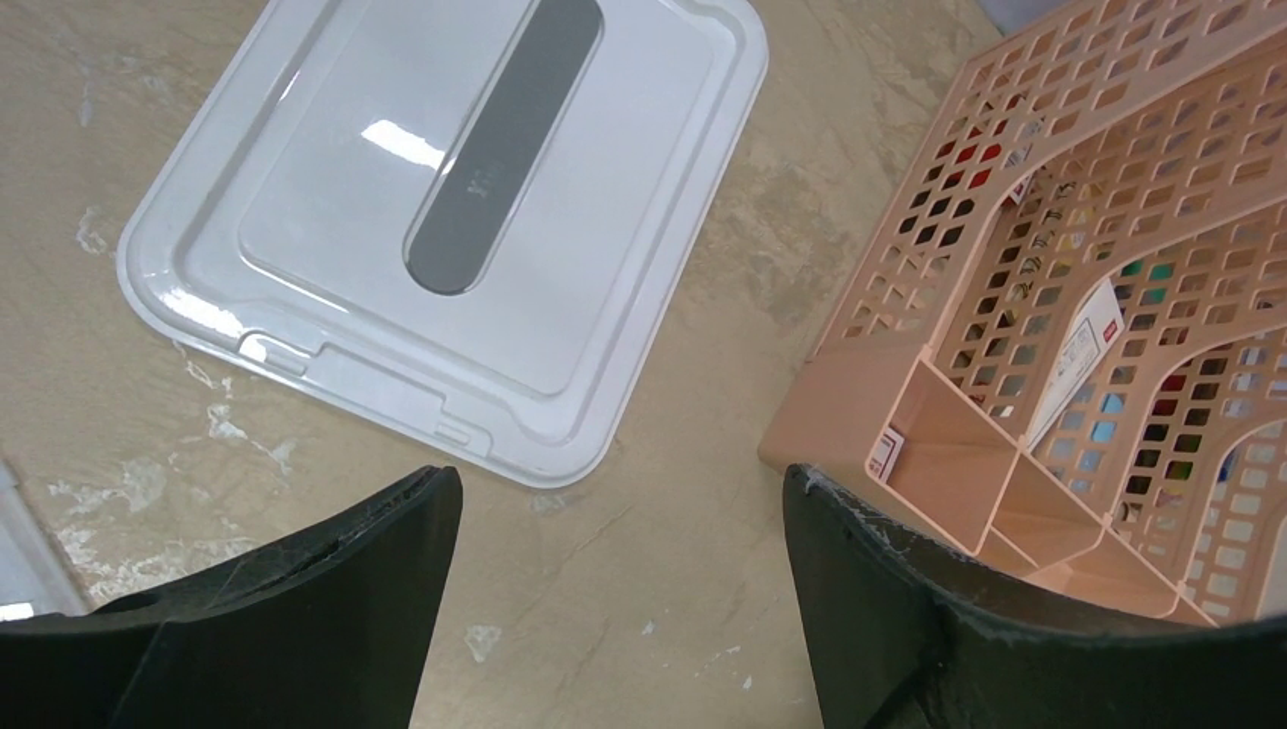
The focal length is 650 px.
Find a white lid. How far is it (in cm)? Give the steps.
Position in the image: (443, 299)
Edge pixels: (225, 72), (683, 262)
Size in pixels = sqrt((683 - 225)^2 + (262 - 72)^2) = 496 px
Actual size ≈ 21.5 cm
Depth = focal length * actual size / size in pixels = 650 * 21.5 / 496 = 28.2 cm
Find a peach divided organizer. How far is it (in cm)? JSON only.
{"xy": [1096, 175], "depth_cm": 40.1}
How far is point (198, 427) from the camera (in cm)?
26.2
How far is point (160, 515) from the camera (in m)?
0.255
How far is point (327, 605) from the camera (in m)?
0.088
